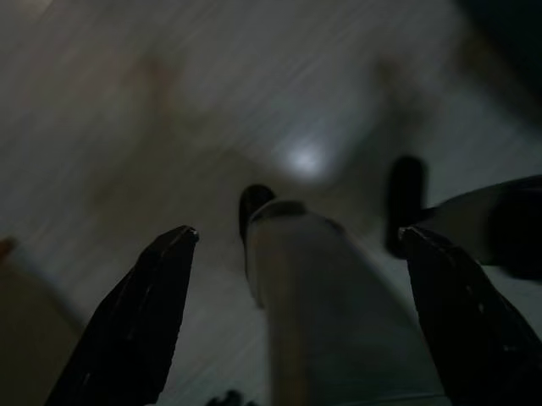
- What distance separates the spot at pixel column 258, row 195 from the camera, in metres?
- about 0.591 meters
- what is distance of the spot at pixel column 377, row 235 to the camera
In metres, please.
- about 0.621 meters
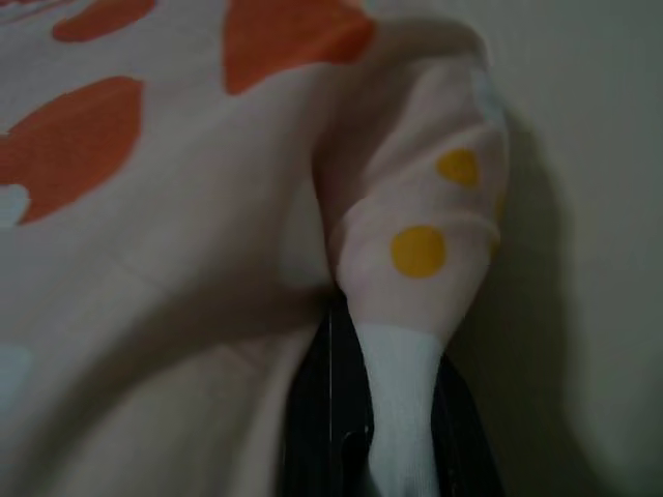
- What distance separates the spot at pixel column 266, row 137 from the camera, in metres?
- about 0.086 meters
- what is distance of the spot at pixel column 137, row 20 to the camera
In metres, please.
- about 0.123 meters
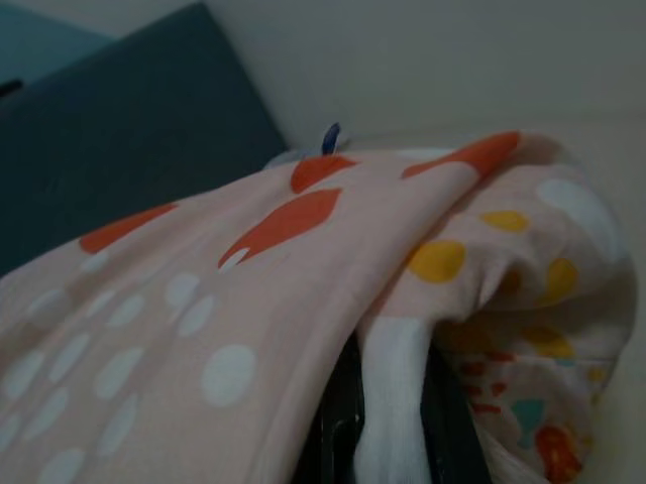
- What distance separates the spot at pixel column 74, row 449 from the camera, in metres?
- about 0.101 meters
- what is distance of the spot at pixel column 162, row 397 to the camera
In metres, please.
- about 0.085 meters
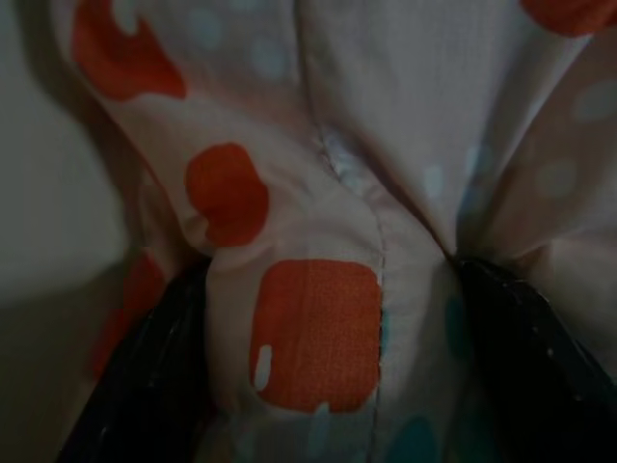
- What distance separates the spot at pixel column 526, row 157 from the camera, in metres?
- about 0.086 meters
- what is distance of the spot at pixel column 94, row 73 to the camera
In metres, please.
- about 0.070 meters
